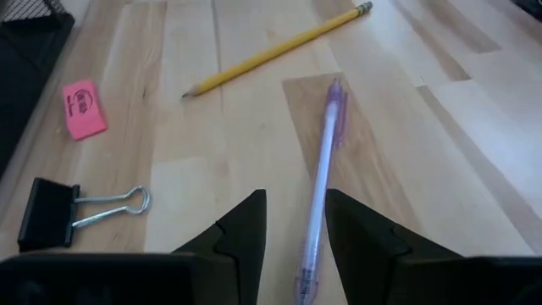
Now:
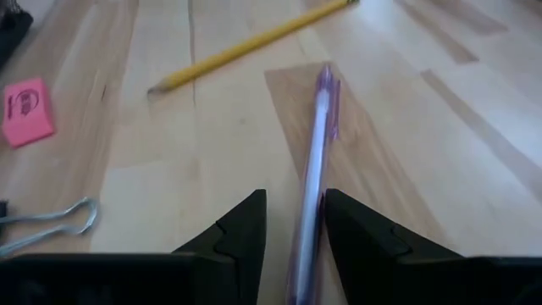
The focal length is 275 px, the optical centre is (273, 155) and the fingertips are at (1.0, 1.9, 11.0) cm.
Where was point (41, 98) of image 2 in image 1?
[94, 99]
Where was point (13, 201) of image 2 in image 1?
[82, 185]
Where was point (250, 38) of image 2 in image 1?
[269, 49]
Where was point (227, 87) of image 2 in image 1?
[249, 94]
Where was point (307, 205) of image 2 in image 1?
[315, 205]
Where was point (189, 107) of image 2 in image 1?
[217, 111]
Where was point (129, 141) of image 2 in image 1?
[169, 139]
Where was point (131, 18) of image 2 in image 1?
[161, 20]
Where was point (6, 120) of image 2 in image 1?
[68, 117]
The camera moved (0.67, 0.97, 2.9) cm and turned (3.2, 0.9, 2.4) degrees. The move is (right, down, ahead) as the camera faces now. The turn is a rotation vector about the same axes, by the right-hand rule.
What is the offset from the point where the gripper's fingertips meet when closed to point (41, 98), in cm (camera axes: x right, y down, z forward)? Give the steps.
In image 1: (94, 99)
Lens distortion: small
Corrected for the turn = (94, 99) rotated by (-3.2, -0.9, -2.4) degrees = (88, 122)
Shift in x = 88 - 41 = 47 px
Pixels from centre = 88 - 273 = -185 px
Depth = (focal length · move right - pixels from centre · move ahead) / shift = (275 · 0.67 - (-185) · 2.9) / 47 = (184.25 - (-536.5)) / 47 = 720.75 / 47 = 15.3 cm
Right of the camera = (x - centre x) · depth / focal length = (41 - 273) · 15.3 / 275 = -12.9 cm
Down from the camera = (y - centre y) · depth / focal length = (98 - 155) · 15.3 / 275 = -3.2 cm
From the fingertips = (right, down, depth) - fingertips = (-12.9, -3.2, 15.3) - (1.0, 1.9, 11.0) = (-13.9, -5.1, 4.3) cm
Would the fingertips close on that exact spot? no
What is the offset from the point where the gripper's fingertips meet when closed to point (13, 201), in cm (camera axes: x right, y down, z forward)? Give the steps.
In image 1: (82, 185)
Lens distortion: small
Corrected for the turn = (82, 185) rotated by (-3.2, -0.9, -2.4) degrees = (76, 209)
Shift in x = 76 - 13 = 63 px
Pixels from centre = 76 - 273 = -197 px
Depth = (focal length · move right - pixels from centre · move ahead) / shift = (275 · 0.67 - (-197) · 2.9) / 63 = (184.25 - (-571.3)) / 63 = 755.55 / 63 = 12.0 cm
Right of the camera ≈ -11.5 cm
Down from the camera ≈ 2.0 cm
From the fingertips = (right, down, depth) - fingertips = (-11.5, 2.0, 12.0) - (1.0, 1.9, 11.0) = (-12.5, 0.1, 1.0) cm
Would the fingertips close on that exact spot? no
